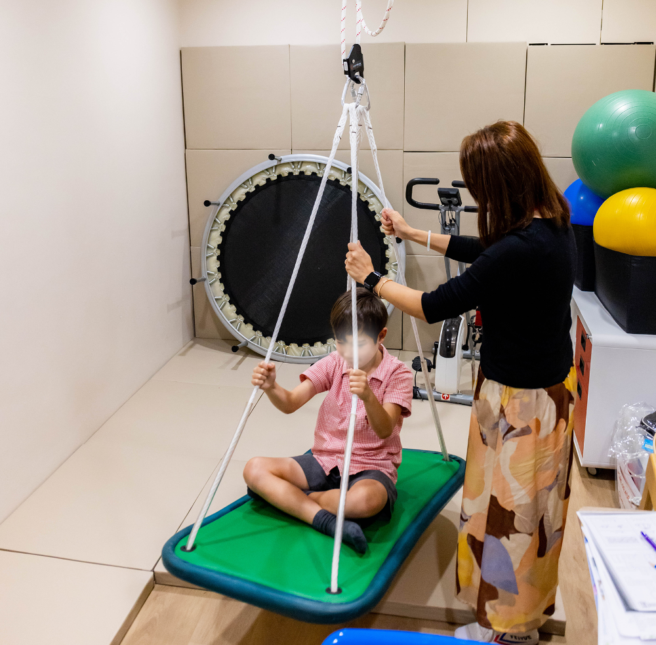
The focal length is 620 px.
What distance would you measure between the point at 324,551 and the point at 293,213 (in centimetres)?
231

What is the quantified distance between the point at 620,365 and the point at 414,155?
180 cm

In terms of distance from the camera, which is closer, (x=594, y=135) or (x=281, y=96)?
(x=594, y=135)

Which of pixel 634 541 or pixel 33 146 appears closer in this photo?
pixel 634 541

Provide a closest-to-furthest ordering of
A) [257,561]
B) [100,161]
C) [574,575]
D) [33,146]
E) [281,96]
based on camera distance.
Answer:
1. [257,561]
2. [574,575]
3. [33,146]
4. [100,161]
5. [281,96]

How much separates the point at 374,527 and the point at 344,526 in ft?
0.53

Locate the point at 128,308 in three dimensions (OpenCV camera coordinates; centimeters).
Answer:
(-104, -7, 323)

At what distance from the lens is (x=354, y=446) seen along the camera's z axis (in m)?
2.00

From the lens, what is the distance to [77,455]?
2.74 metres

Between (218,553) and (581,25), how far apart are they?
327cm

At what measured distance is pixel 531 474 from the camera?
157cm

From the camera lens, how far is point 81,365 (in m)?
2.80

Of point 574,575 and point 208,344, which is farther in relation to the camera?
point 208,344

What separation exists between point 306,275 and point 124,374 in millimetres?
1170

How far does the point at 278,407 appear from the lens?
1.96 meters

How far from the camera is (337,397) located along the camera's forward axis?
2031 mm

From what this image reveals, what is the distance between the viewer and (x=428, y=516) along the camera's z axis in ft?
6.38

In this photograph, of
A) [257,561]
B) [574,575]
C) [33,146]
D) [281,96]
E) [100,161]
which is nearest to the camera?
[257,561]

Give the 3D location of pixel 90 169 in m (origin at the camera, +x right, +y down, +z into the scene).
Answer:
(-1.08, -0.69, 2.82)

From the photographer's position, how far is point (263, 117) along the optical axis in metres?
3.76

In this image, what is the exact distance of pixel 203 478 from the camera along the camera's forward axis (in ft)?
8.43

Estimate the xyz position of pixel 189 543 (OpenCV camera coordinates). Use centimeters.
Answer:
(-39, 62, 173)

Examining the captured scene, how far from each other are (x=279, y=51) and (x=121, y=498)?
2.63 meters
